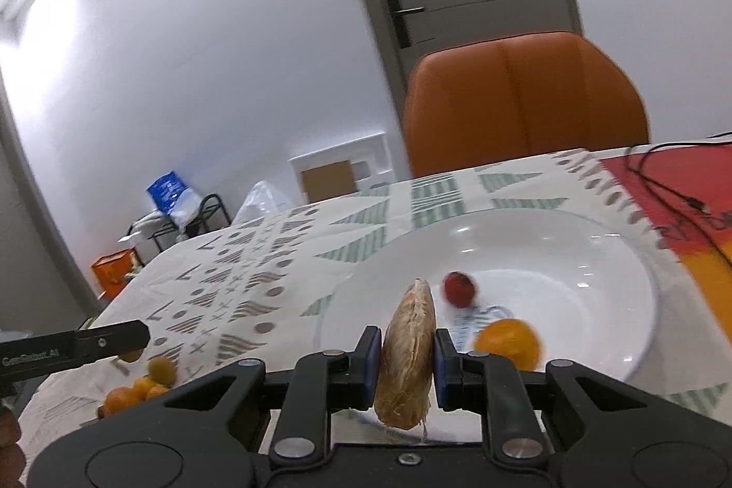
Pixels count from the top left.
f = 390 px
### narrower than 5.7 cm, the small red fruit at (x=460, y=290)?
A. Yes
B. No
A. Yes

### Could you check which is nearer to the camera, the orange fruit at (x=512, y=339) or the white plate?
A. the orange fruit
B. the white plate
A. the orange fruit

